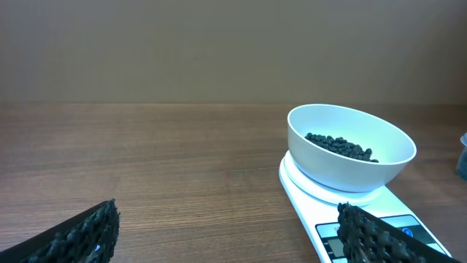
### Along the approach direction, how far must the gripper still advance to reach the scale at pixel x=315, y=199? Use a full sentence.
The along-axis distance from the fingertips to the scale at pixel x=315, y=199 works out to 17.0 centimeters.

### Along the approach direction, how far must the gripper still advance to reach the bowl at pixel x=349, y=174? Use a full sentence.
The along-axis distance from the fingertips to the bowl at pixel x=349, y=174 works out to 15.1 centimeters.

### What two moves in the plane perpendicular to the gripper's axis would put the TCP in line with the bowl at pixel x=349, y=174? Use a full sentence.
The alignment correction needed for the bowl at pixel x=349, y=174 in gripper coordinates is 13.2 centimeters right and 9.1 centimeters down.

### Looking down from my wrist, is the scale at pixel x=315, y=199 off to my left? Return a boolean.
false

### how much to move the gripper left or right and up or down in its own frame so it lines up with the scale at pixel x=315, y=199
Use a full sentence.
In the gripper's own frame, pointing the fingers straight at the scale at pixel x=315, y=199 calls for a shift of 10.6 centimeters right and 14.4 centimeters down.

